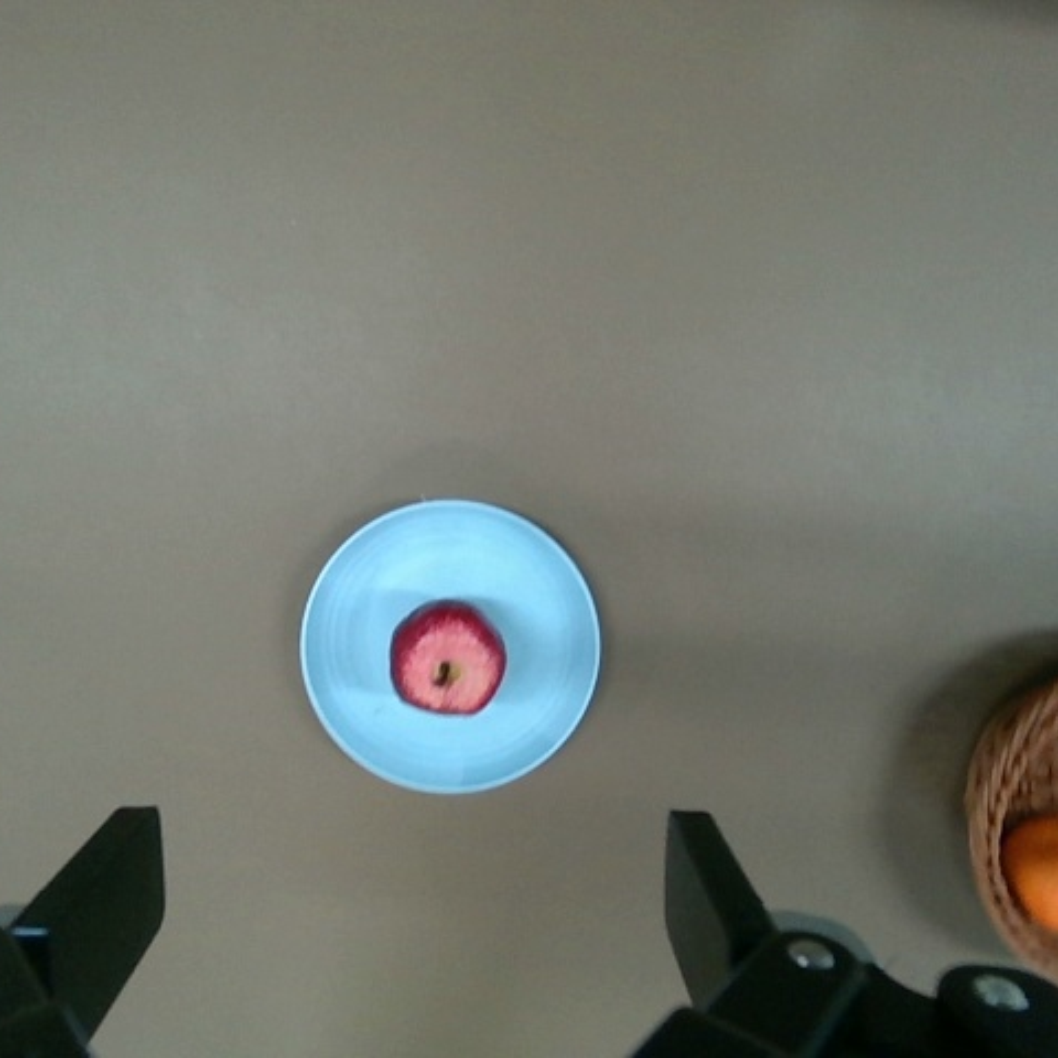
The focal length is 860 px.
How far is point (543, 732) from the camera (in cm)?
58.5
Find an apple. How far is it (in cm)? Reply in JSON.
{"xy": [448, 651], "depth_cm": 50.9}
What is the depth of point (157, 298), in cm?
56.6
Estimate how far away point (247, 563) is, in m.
0.589
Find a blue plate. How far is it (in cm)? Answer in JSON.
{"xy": [439, 549], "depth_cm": 58.3}
